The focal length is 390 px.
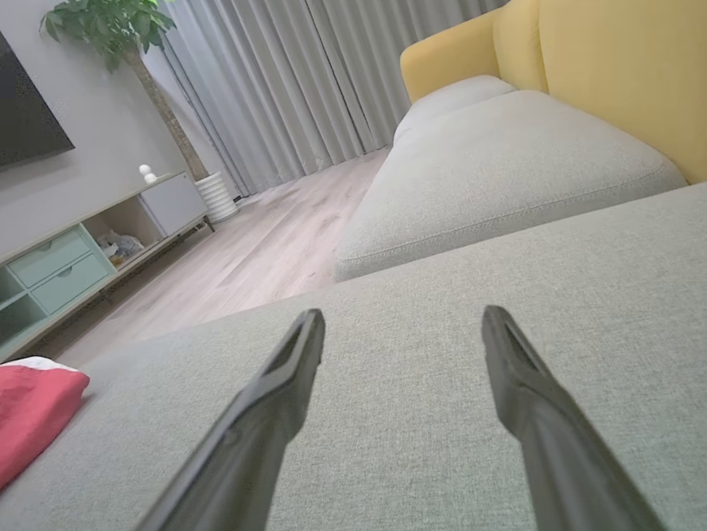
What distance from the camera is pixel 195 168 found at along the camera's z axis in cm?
339.7

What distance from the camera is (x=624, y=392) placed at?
0.600 ft

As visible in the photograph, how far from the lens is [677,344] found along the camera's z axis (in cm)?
19.3

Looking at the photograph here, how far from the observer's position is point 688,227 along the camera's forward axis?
284 millimetres

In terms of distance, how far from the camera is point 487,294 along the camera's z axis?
0.998ft

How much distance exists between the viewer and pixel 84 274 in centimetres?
217.1

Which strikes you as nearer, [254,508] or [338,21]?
[254,508]

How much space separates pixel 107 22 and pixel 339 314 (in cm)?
336.7

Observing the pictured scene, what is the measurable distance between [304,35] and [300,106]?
21.80 inches

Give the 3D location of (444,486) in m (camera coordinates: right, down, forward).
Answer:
(0.045, 0.109, 0.183)

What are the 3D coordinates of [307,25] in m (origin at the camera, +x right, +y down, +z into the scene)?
(-0.370, -1.970, 3.366)

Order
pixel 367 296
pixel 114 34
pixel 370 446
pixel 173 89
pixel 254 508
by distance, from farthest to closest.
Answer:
1. pixel 173 89
2. pixel 114 34
3. pixel 367 296
4. pixel 370 446
5. pixel 254 508

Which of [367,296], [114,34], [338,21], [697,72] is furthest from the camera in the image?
[338,21]

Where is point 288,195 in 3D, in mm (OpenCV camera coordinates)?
(-528, -573, 3355)

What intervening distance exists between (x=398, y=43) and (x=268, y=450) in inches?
146.36

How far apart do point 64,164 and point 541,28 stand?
276.0 centimetres

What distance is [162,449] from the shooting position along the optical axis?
30.7 centimetres

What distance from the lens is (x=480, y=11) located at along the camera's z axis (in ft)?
10.006

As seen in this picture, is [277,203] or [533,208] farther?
[277,203]

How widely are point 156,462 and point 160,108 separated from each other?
11.389 feet

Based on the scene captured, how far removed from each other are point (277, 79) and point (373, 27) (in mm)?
936

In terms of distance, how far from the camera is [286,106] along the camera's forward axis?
145.20 inches
